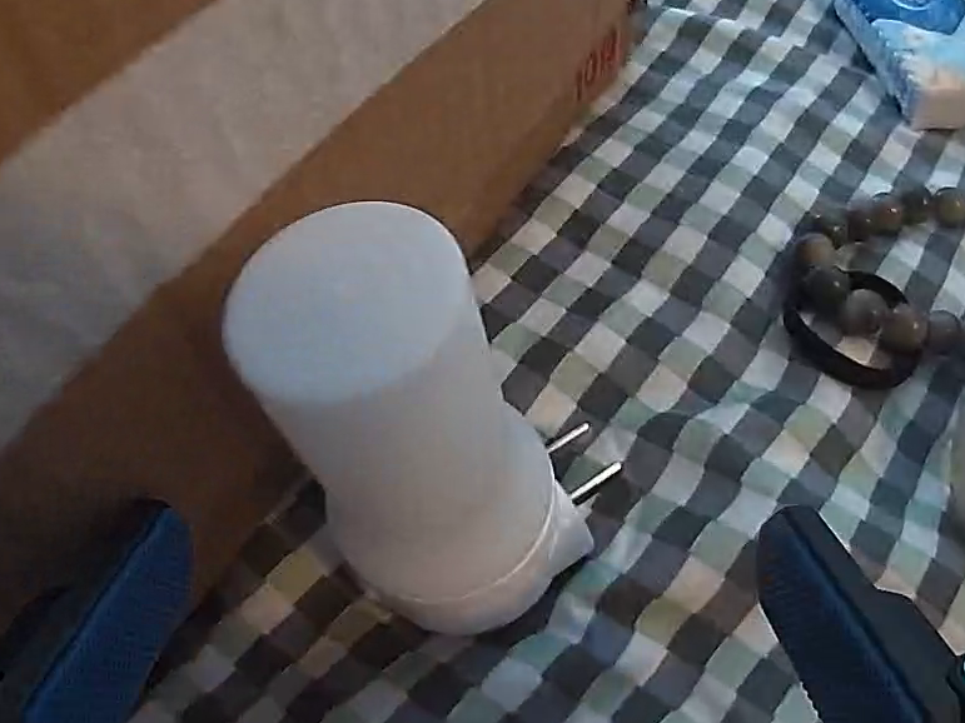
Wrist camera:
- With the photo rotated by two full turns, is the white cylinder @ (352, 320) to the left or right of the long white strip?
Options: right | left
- right
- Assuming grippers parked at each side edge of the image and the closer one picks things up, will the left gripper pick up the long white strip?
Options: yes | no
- yes
